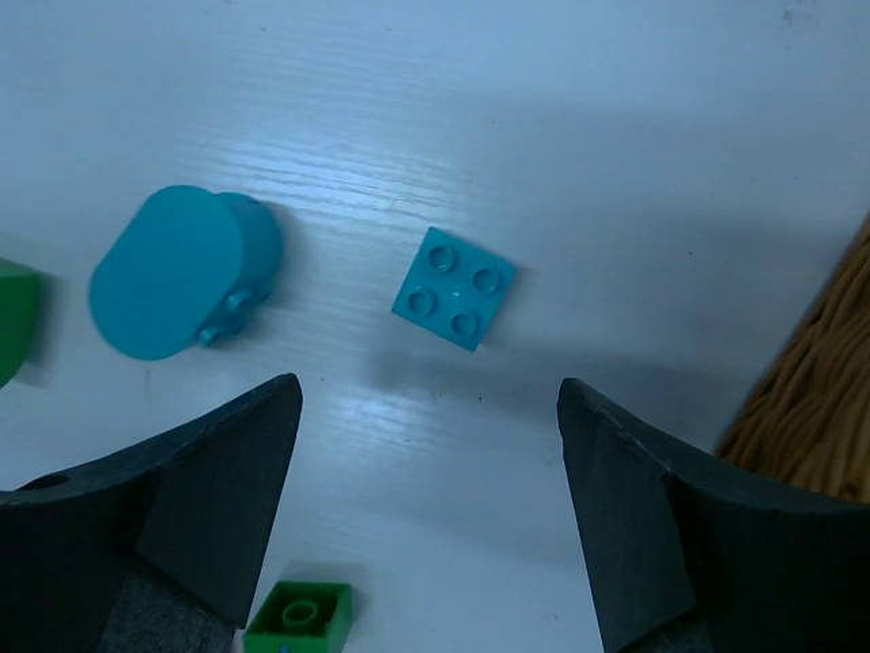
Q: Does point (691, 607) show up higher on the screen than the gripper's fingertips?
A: No.
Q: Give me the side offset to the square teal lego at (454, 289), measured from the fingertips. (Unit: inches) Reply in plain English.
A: Something like 0.3 in right.
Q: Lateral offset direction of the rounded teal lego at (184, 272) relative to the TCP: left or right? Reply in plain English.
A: Left, judging by the image.
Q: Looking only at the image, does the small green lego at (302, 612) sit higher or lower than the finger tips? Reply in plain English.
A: The small green lego at (302, 612) is lower in the image.
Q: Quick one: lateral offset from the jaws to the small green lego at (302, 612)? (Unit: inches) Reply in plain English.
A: 2.0 in left to line up with the small green lego at (302, 612).
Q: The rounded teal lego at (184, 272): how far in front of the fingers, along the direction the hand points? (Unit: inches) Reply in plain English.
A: 1.4 in forward.
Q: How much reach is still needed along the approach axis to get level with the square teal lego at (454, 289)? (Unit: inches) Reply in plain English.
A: Still 1.5 in.
